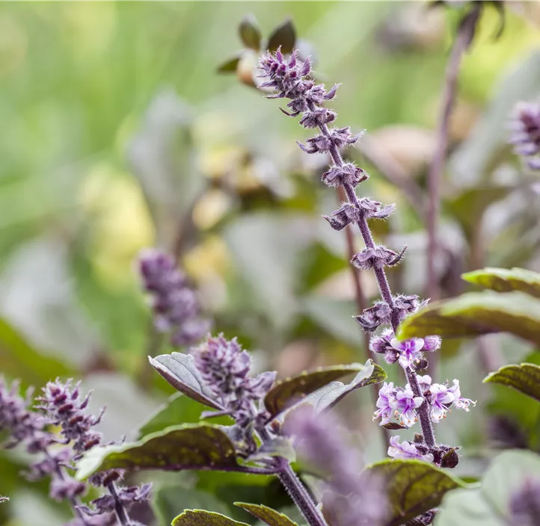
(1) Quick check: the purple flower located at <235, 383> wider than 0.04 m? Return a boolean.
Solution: False
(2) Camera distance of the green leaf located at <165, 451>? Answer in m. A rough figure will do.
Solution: ~0.30 m
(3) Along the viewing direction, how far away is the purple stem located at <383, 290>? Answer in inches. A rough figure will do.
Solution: ~13 in
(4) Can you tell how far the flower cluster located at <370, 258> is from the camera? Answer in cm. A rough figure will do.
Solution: ~32 cm
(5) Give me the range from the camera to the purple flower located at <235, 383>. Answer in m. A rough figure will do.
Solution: ~0.29 m
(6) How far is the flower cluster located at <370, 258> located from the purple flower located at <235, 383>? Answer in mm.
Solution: ~57 mm
